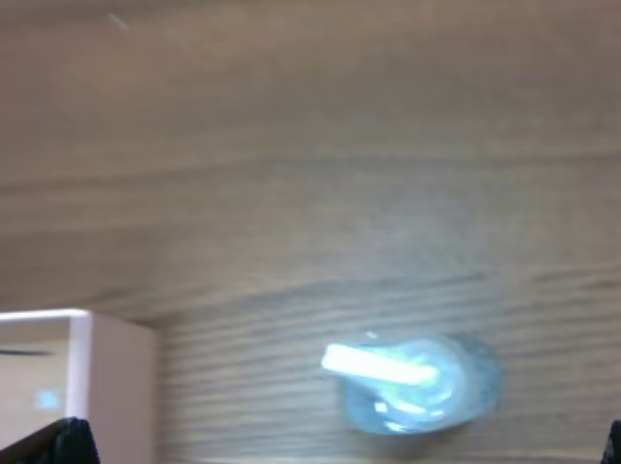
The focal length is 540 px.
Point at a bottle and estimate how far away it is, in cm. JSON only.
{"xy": [420, 382], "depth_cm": 20.0}
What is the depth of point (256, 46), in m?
0.44
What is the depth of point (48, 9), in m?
0.47
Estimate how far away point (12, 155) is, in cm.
43.3
